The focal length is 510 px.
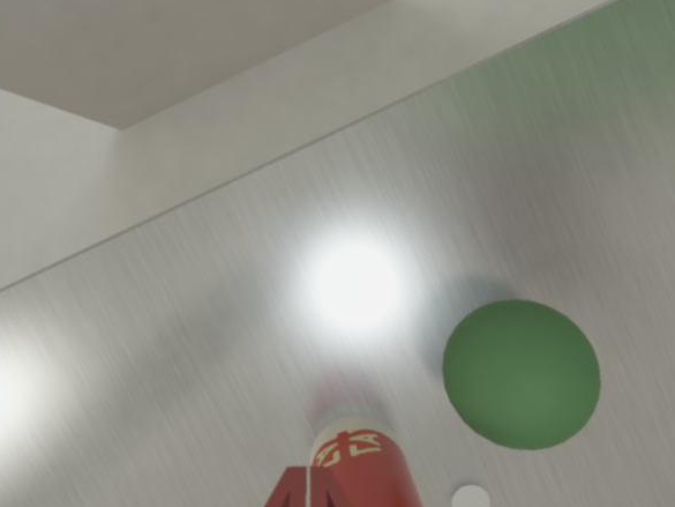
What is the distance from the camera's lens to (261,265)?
0.850 feet

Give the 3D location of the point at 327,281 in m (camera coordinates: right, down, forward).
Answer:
(-0.006, 0.014, 0.262)

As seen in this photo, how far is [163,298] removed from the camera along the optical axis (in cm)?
25.8

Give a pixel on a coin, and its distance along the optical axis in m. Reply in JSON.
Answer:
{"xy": [470, 501], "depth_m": 0.277}

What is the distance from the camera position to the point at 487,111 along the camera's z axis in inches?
10.10

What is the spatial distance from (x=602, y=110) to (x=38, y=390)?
0.322m

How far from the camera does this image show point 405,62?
1025 mm

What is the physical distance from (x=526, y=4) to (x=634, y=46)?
2.925ft

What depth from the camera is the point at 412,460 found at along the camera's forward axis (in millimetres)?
275

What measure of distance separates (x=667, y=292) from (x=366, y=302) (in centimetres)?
15.6

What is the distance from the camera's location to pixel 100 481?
0.268 m

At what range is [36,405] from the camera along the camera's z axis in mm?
261

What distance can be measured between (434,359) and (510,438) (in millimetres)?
62

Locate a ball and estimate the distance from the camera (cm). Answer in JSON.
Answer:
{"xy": [520, 374], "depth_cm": 20.6}

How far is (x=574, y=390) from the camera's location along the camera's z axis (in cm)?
20.6

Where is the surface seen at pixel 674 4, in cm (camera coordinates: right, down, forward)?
(16.3, -12.1, 25.6)
